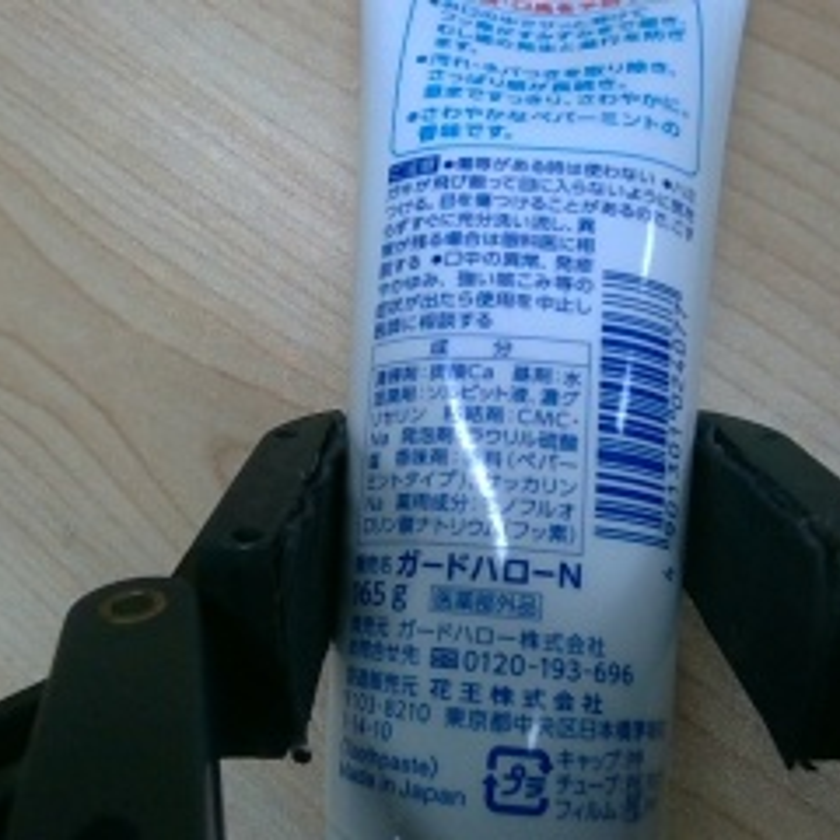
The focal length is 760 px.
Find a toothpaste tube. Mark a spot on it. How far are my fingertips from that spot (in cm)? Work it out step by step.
Where the fingertips would meet: at (510, 478), depth ≈ 11.2 cm
Toothpaste tube: at (523, 404), depth ≈ 8.4 cm
Ahead = object depth − fingertip depth = 8.4 − 11.2 = -2.8 cm
Right of the fingertips ≈ -0.1 cm
Down from the fingertips ≈ -1.0 cm
Distance = √(ahead² + right² + down²) = √((-2.8)² + (-0.1)² + (-1.0)²) = 3.0 cm
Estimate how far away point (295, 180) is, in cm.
12.3
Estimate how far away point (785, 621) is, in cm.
7.3
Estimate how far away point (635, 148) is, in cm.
9.7
